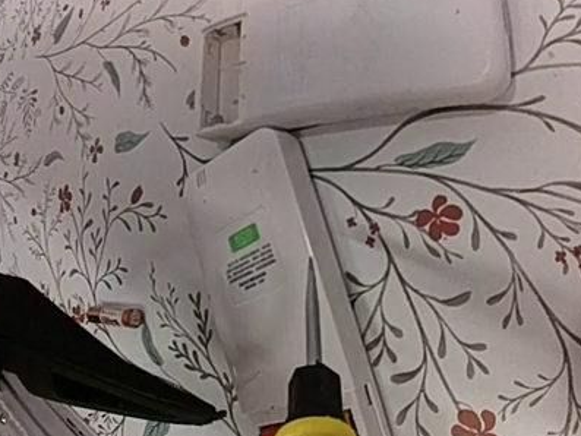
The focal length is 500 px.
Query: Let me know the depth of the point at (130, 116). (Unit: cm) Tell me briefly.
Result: The point at (130, 116) sits about 26.7 cm away.
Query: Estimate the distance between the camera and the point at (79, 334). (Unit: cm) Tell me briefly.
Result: Looks like 14.2 cm.
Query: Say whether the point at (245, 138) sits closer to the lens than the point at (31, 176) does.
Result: Yes
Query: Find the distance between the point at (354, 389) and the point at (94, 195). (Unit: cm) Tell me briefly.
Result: Around 19.9 cm, point to point.
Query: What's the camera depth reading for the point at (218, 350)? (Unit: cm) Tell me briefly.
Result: Roughly 21.8 cm.
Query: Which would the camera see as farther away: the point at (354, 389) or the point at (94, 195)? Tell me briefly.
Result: It's the point at (94, 195).
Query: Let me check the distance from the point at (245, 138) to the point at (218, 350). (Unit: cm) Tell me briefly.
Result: approx 9.5 cm
